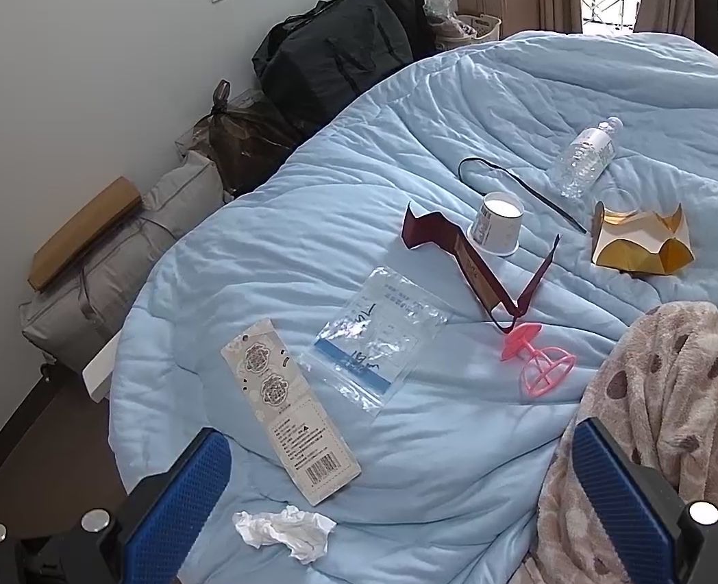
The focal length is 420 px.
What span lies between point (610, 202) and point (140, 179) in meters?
1.27

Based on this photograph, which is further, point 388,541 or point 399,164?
point 399,164

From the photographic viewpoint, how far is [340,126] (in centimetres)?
77.4

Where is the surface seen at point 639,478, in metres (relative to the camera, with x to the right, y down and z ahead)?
(0.061, 0.041, 0.071)

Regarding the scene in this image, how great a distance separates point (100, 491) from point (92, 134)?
102.9 centimetres

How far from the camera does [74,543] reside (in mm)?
58

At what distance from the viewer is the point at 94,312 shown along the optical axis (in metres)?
0.92

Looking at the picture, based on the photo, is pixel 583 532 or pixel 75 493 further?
pixel 75 493

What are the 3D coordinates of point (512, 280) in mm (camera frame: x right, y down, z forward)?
(177, -14, 464)

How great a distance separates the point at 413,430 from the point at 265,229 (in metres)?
0.32

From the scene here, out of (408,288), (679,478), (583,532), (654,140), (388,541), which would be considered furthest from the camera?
(654,140)

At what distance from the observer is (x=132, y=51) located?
95.4cm

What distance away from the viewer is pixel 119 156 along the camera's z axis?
3.596 ft

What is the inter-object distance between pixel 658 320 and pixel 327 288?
339 mm

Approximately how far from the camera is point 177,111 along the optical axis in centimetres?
115.4

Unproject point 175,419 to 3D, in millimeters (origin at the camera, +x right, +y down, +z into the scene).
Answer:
(-236, 157, 482)

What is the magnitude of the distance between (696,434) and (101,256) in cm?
117.7

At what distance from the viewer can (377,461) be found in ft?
1.18

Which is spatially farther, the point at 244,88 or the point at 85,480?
the point at 244,88

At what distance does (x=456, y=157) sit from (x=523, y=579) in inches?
22.99

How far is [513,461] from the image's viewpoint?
34.9 cm

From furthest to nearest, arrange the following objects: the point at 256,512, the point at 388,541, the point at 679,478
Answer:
the point at 256,512 → the point at 388,541 → the point at 679,478

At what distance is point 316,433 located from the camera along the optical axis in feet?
1.27
